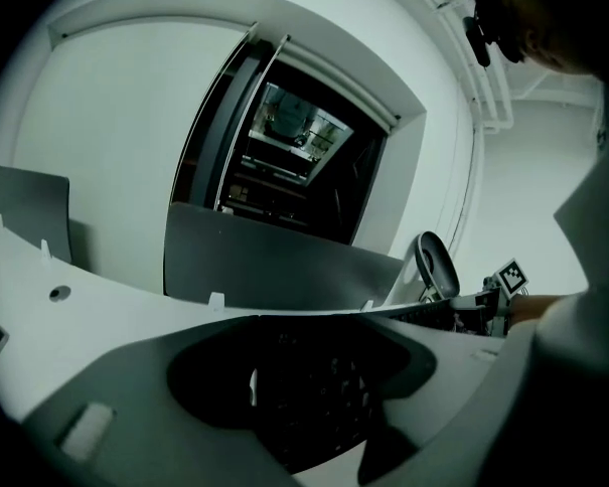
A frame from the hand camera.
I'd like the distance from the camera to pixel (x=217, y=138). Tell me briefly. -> The camera sees pixel (x=217, y=138) at a depth of 16.3 inches.
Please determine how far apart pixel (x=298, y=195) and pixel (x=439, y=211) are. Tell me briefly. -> From pixel (x=298, y=195) to pixel (x=439, y=211) it is 43.8 inches.
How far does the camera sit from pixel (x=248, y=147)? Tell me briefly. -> From the viewpoint of this photo, pixel (x=248, y=147) is 51.4 inches away.
